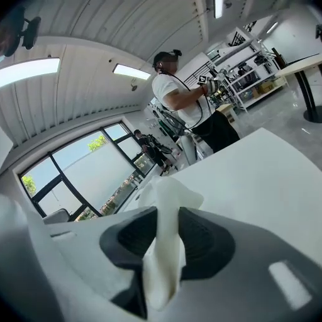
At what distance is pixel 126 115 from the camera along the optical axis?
3045 millimetres

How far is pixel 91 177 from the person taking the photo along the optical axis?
2.08 metres

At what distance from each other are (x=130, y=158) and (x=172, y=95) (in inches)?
102.96

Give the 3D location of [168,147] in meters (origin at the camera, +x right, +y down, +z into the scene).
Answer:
(0.239, -0.474, 3.124)

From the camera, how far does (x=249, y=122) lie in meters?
1.45

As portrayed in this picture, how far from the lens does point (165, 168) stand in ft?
9.75

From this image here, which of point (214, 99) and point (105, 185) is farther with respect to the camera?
point (214, 99)

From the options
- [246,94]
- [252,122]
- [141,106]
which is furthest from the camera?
[141,106]

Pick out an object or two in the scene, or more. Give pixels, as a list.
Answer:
- soap dish (166, 232)

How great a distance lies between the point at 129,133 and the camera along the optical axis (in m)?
3.23

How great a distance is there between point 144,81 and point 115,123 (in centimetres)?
166.4

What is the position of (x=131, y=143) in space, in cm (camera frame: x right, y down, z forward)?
(-103.0, -58.9, 317.4)

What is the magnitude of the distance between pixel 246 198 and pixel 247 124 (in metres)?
2.30

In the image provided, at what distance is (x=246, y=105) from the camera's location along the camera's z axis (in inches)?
70.41

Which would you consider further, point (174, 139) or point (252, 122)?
point (174, 139)

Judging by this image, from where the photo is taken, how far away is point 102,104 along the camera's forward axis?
225.5 centimetres

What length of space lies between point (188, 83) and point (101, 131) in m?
4.68

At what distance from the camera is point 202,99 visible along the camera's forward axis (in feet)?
2.08
